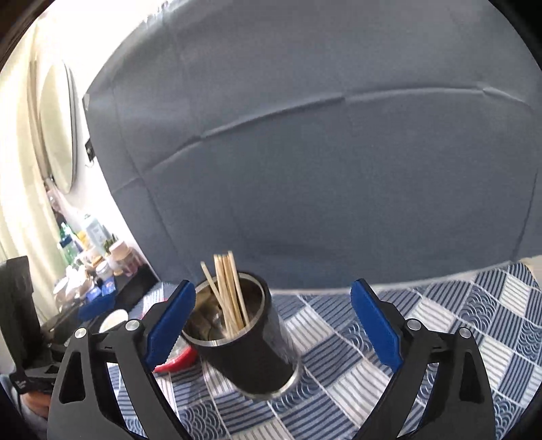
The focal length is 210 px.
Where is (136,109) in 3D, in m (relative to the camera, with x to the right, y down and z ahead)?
(-0.255, -0.220, 0.291)

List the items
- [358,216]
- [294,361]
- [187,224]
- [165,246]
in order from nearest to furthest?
[294,361] < [358,216] < [187,224] < [165,246]

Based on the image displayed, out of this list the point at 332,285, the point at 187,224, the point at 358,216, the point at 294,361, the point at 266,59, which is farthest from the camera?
the point at 187,224

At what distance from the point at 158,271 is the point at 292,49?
0.626 m

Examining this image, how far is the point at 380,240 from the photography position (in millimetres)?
283

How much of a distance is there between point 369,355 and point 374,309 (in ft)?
0.766

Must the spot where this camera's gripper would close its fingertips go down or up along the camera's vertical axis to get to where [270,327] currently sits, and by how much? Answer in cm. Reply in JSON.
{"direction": "down", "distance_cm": 6.0}

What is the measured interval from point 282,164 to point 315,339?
10.62 inches

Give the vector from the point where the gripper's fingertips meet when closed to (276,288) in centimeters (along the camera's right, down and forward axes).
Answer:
(1.1, 9.3, 28.3)

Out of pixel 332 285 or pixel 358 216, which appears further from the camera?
pixel 332 285

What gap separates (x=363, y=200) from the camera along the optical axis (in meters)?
0.261

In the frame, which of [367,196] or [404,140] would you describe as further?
[367,196]

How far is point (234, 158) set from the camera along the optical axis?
288mm

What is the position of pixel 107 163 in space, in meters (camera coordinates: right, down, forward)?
(-0.416, -0.158, 0.394)

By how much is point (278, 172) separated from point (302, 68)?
146 millimetres

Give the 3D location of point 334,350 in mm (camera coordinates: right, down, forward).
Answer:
(97, 189, 263)

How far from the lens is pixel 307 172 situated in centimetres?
26.7

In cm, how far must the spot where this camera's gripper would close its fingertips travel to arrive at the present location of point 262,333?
7.2

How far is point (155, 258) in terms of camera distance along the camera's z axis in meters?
0.515

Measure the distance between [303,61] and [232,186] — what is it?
8.20 inches

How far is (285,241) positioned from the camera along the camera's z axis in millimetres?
338

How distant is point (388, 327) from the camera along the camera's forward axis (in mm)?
67

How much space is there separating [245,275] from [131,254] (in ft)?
1.579

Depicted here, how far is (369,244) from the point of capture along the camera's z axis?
293 millimetres

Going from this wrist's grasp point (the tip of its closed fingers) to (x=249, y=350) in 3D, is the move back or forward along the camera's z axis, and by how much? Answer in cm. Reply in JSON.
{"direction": "forward", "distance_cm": 3.5}

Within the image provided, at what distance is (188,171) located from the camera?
324mm

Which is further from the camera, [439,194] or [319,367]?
[319,367]
